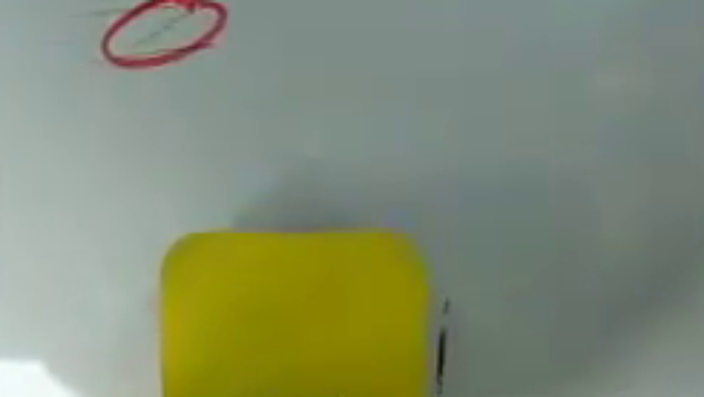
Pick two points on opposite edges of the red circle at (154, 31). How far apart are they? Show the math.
True span ~ 3.3 cm
Edges: (102, 49), (225, 8)
Apparent span = sqrt((225 - 102)**2 + (49 - 8)**2) = 130 px
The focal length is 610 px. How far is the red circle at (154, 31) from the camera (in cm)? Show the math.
Depth = focal length * true span / apparent span = 610 * 3.3 / 130 = 15.5 cm
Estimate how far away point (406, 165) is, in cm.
14.3
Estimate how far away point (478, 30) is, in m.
0.147
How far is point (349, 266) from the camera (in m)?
0.103
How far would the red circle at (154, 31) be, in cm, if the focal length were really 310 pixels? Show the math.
Depth = focal length * true span / apparent span = 310 * 3.3 / 130 = 7.9 cm
